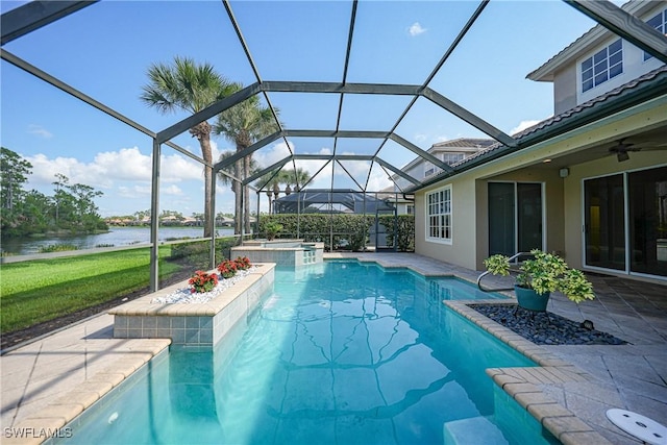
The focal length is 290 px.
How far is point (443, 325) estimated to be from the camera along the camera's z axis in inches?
186

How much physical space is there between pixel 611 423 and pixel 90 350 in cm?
481

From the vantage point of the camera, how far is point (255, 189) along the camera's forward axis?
44.0 ft

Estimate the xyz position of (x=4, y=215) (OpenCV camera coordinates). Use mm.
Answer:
(-3299, -73, 2912)

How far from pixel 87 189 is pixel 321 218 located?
452 inches

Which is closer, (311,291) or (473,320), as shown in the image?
(473,320)

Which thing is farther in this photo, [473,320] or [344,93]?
[344,93]

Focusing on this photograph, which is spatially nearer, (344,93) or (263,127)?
(344,93)

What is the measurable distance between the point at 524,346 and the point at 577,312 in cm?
205

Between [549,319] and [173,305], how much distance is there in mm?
5268

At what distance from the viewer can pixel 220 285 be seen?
5.04 meters

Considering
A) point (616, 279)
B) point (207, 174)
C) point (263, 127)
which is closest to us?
point (616, 279)

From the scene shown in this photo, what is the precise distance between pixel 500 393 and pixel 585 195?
7.97 m

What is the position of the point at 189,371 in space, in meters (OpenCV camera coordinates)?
(-1.63, 1.68, 3.27)

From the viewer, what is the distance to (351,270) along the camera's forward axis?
10.4 meters

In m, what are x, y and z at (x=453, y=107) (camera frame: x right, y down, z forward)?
(2.63, -2.50, 6.34)

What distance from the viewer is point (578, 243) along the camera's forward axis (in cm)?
825

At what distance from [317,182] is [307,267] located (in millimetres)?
5271

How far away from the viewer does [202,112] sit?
586cm

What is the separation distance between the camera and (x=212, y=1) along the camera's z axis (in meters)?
4.29

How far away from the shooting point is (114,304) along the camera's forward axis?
504 centimetres

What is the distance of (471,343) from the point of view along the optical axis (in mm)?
3967

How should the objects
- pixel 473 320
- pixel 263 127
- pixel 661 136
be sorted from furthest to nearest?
1. pixel 263 127
2. pixel 661 136
3. pixel 473 320
